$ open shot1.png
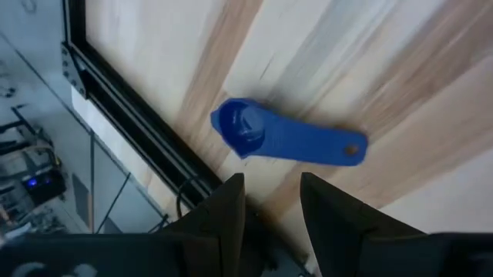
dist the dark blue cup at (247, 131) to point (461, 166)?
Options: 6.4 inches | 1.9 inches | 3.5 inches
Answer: 6.4 inches
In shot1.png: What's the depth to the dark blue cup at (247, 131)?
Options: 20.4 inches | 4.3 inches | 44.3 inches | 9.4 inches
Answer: 9.4 inches
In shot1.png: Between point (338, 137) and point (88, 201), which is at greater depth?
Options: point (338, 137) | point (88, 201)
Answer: point (88, 201)
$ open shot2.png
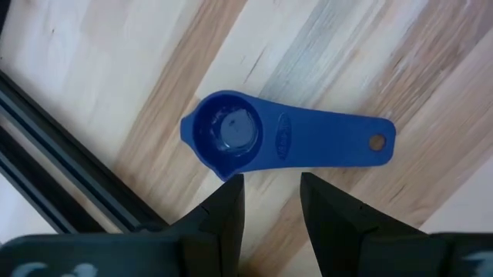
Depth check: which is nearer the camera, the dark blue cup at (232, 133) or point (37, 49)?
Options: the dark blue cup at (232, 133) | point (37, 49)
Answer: the dark blue cup at (232, 133)
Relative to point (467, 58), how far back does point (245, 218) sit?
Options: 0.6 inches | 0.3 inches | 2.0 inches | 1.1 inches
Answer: 2.0 inches
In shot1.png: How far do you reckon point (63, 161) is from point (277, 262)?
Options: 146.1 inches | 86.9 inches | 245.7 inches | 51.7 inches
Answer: 146.1 inches
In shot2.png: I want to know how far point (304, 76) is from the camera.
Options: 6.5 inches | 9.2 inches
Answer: 6.5 inches
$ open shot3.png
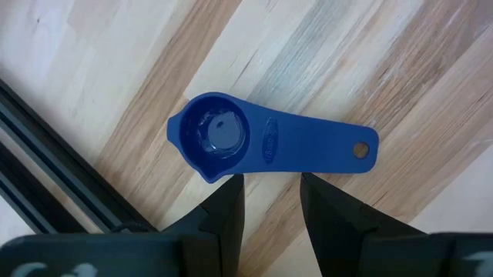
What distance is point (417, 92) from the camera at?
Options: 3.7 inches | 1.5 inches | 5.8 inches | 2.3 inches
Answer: 5.8 inches
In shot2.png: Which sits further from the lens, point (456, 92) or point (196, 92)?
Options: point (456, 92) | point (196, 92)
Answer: point (196, 92)
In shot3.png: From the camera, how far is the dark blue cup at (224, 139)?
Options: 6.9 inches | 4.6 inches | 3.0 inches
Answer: 6.9 inches
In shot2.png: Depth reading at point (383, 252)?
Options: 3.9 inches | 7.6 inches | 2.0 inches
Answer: 2.0 inches
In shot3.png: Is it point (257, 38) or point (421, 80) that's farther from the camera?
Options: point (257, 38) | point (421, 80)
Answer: point (257, 38)
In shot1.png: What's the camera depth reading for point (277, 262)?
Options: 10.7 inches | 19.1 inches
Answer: 10.7 inches
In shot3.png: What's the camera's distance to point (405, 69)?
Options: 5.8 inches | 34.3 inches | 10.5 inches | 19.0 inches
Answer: 5.8 inches
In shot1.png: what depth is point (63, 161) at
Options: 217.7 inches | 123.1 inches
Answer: 123.1 inches
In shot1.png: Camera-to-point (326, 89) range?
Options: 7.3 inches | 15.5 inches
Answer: 7.3 inches
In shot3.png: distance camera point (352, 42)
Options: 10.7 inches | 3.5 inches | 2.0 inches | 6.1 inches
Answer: 6.1 inches
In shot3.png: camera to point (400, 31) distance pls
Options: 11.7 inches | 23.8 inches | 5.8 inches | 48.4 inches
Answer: 5.8 inches
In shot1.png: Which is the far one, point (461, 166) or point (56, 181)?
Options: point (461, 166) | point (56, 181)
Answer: point (56, 181)
